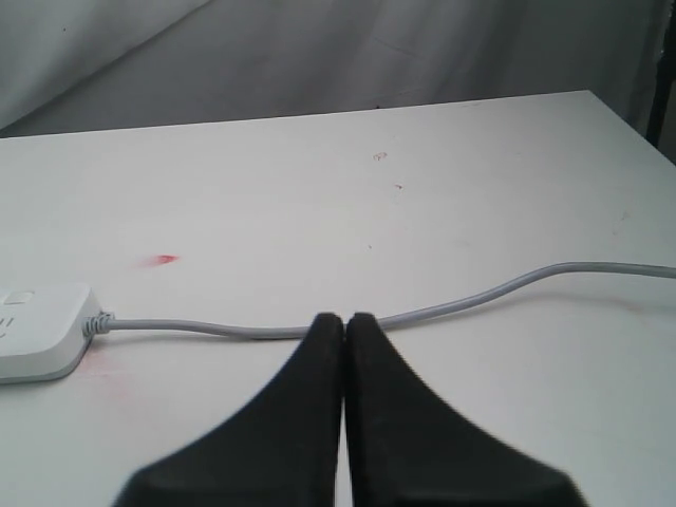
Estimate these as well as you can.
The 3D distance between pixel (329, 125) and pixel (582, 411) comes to 17 inches.
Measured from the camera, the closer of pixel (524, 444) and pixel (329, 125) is pixel (524, 444).
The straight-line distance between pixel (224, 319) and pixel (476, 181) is 11 inches.
